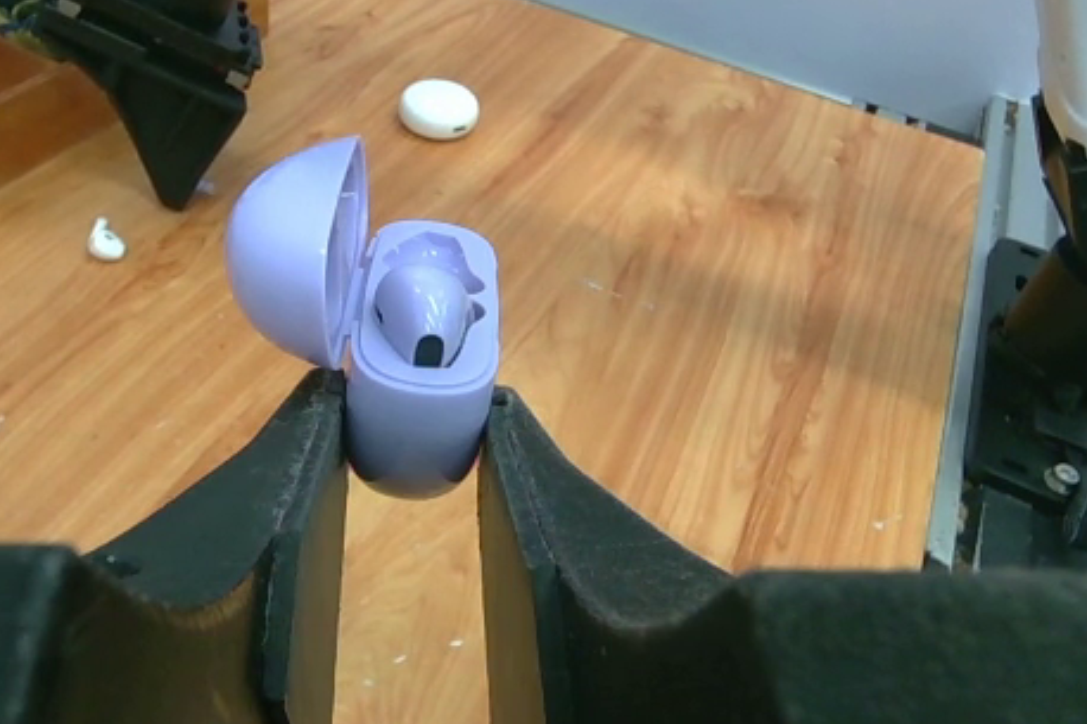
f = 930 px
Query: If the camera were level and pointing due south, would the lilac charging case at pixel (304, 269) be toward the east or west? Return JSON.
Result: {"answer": "east"}
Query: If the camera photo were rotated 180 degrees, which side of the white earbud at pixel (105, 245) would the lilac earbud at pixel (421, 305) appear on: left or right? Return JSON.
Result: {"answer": "left"}
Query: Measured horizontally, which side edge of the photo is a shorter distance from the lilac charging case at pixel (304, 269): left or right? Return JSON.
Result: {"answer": "left"}
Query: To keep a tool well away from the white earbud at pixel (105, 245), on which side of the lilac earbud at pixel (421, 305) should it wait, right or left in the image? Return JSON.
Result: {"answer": "right"}
